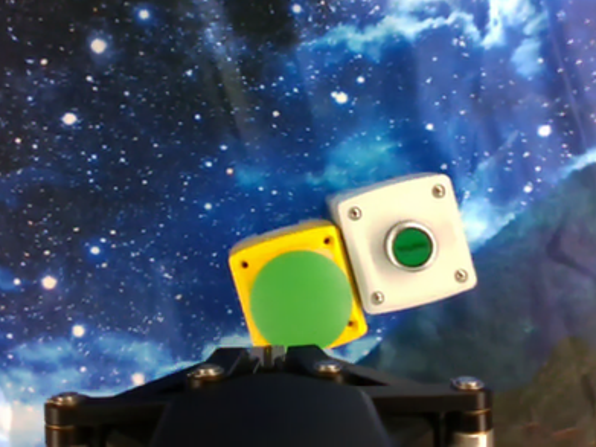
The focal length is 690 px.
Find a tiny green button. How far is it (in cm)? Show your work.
Pixel: (413, 241)
Opposite edges: (392, 247), (432, 247)
Apparent span = 432 - 392 = 40 px
Actual span ≈ 2.3 cm
Depth = focal length × actual span / apparent span = 690 × 2.3 / 40 = 39.7 cm
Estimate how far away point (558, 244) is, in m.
0.488
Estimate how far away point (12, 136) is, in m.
0.470
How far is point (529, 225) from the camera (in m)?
0.487
